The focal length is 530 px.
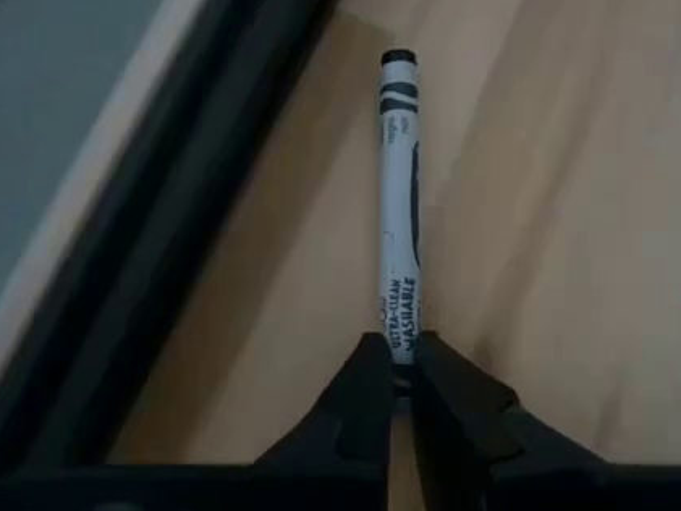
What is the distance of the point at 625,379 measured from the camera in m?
0.101

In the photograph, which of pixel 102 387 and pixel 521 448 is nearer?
pixel 521 448

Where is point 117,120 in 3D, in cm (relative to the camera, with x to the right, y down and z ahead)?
(-4.1, -2.5, 9.9)

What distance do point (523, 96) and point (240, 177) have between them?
6.4cm

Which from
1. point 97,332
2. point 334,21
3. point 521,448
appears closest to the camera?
point 521,448

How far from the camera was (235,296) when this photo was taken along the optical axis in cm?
11.2

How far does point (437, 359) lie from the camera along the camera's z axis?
89 millimetres

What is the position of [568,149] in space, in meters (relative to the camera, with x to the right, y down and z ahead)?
(0.049, -0.022, 0.110)

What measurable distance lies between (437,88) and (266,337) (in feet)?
0.214

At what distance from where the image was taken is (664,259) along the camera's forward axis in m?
0.104

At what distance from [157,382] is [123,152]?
47mm

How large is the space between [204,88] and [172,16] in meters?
0.015

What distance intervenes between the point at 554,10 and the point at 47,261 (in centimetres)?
11.5

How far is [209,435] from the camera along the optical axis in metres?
0.107

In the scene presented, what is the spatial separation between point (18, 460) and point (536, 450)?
8.6 centimetres

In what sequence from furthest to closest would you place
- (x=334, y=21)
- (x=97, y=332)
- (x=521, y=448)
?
(x=334, y=21)
(x=97, y=332)
(x=521, y=448)

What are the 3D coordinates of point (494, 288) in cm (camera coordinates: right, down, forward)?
(3.2, 0.7, 10.7)

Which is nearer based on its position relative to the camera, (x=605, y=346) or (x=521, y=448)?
(x=521, y=448)

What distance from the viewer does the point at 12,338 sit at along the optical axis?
9.0 cm

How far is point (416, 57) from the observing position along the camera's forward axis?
0.382ft

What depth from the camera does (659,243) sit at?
0.105 m

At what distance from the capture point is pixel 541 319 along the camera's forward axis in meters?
0.105

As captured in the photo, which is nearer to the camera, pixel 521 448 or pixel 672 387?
pixel 521 448
